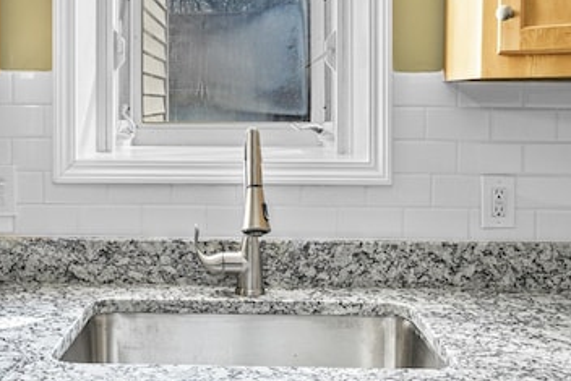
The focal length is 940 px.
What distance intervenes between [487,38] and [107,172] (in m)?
0.92

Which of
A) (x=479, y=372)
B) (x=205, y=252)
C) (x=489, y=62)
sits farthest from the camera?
(x=205, y=252)

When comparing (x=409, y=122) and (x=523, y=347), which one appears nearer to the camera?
(x=523, y=347)

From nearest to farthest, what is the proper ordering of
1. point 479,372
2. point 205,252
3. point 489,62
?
point 479,372, point 489,62, point 205,252

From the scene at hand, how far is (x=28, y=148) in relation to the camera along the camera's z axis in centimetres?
219

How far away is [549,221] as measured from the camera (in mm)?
2224

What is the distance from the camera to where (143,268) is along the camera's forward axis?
2.19 meters

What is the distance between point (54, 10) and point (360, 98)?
751mm

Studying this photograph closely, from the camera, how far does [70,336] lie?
5.81 feet

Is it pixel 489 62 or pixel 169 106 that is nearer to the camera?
pixel 489 62

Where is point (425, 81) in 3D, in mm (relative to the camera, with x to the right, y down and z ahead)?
(327, -254, 2203)

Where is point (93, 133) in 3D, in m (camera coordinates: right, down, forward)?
(-0.48, -0.14, 2.31)

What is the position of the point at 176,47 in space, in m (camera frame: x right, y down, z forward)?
(-0.30, -0.39, 2.56)

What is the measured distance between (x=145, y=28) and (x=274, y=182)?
658 millimetres

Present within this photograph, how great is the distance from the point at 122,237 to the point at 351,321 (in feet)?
1.87

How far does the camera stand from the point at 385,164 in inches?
86.6

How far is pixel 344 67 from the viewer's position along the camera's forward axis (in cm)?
238

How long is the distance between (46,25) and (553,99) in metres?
1.20

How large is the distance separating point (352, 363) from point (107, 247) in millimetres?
618

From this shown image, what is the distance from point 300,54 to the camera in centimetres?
256

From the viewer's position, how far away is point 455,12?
2073 millimetres

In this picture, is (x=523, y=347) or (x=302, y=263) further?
(x=302, y=263)

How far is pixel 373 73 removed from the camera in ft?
7.19
